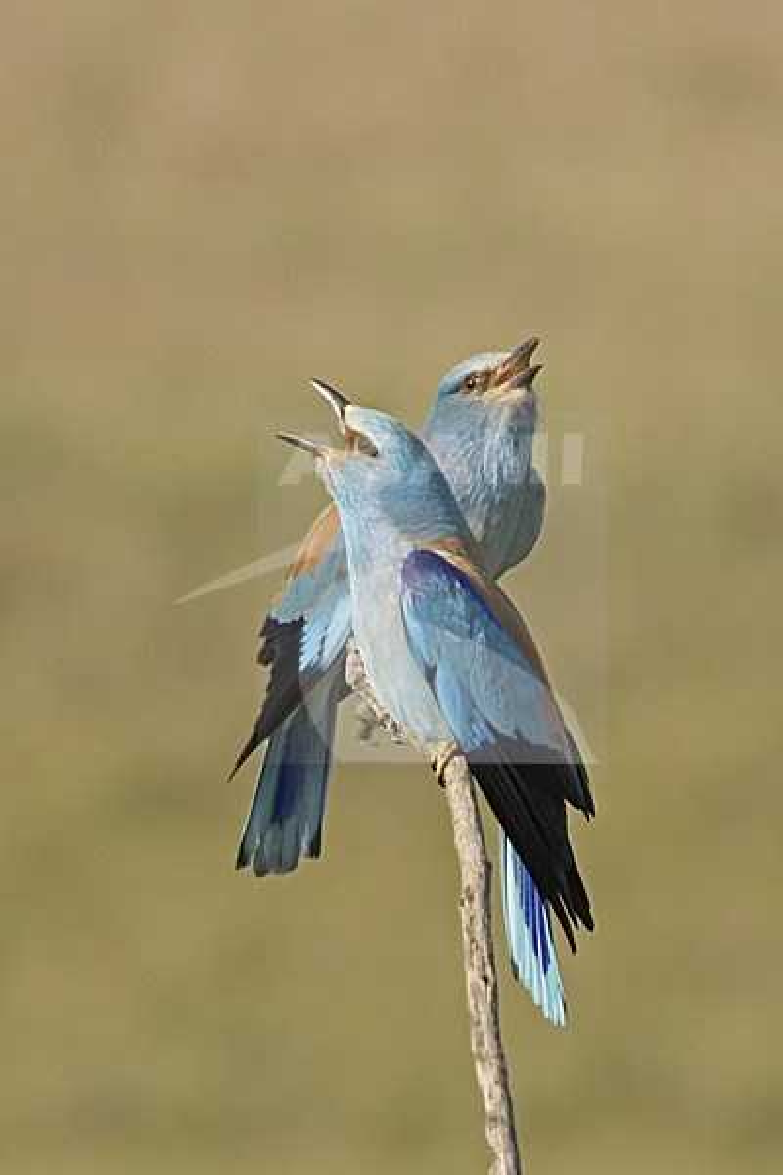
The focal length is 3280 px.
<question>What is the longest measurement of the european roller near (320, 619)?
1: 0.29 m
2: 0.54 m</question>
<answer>1: 0.29 m</answer>
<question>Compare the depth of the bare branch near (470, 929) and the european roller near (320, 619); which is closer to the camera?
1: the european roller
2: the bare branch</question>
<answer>2: the bare branch</answer>
